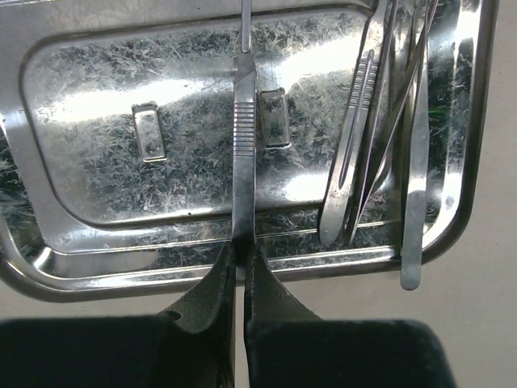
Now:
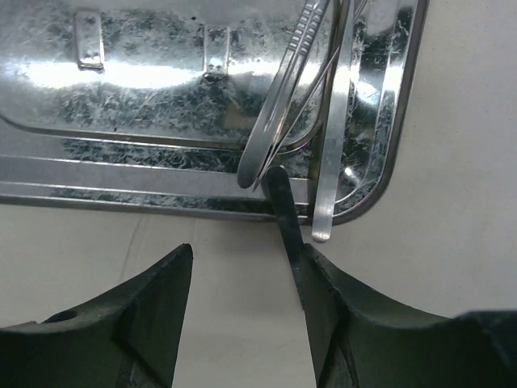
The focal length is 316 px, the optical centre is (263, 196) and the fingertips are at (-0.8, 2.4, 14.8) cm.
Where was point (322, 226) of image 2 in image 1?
[411, 272]
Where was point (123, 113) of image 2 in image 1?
[192, 196]
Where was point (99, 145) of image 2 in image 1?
[173, 228]
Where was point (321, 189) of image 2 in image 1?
[407, 237]
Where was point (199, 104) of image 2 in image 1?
[265, 174]
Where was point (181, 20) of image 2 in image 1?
[235, 99]
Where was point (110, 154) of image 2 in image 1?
[184, 234]
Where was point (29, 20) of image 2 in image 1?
[93, 130]
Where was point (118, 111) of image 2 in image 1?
[187, 195]
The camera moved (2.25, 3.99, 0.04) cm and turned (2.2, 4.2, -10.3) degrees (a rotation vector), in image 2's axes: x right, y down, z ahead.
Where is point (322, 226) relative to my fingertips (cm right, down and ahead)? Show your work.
Same point in image 1: (411, 272)
Lens distortion: small
Corrected for the turn = (411, 272) rotated by (-2.2, -4.2, 10.3) degrees = (369, 305)
Parallax in y = 305 − 226 = 79 px
Pixels from centre = 305 − 196 = 109 px
Depth = (focal length × move down − pixels from centre × move ahead) / parallax = (316 × 3.99 − 109 × 0.04) / 79 = (1260.84 − 4.36) / 79 = 1256.48 / 79 = 15.9 cm
Right of the camera = (x − centre x) × depth / focal length = (322 − 263) × 15.9 / 316 = 3.0 cm
Down from the camera = (y − centre y) × depth / focal length = (226 − 196) × 15.9 / 316 = 1.5 cm
Offset = (right, down, depth) − fingertips = (3.0, 1.5, 15.9) − (-0.8, 2.4, 14.8) = (3.8, -0.9, 1.1) cm
If I closed now, would that point be between the fingertips? maybe
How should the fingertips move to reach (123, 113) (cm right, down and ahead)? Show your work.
Same point in image 1: (192, 196)
Lens distortion: small
Corrected for the turn = (192, 196) rotated by (-2.2, -4.2, 10.3) degrees = (167, 193)
Parallax in y = 193 − 113 = 80 px
Pixels from centre = 193 − 196 = -3 px
Depth = (focal length × move down − pixels from centre × move ahead) / parallax = (316 × 3.99 − (-3) × 0.04) / 80 = (1260.84 − (-0.12)) / 80 = 1260.96 / 80 = 15.8 cm
Right of the camera = (x − centre x) × depth / focal length = (123 − 263) × 15.8 / 316 = -7.0 cm
Down from the camera = (y − centre y) × depth / focal length = (113 − 196) × 15.8 / 316 = -4.2 cm
Offset = (right, down, depth) − fingertips = (-7.0, -4.2, 15.8) − (-0.8, 2.4, 14.8) = (-6.2, -6.6, 1.0) cm
If I closed now, would that point be between the fingertips? no
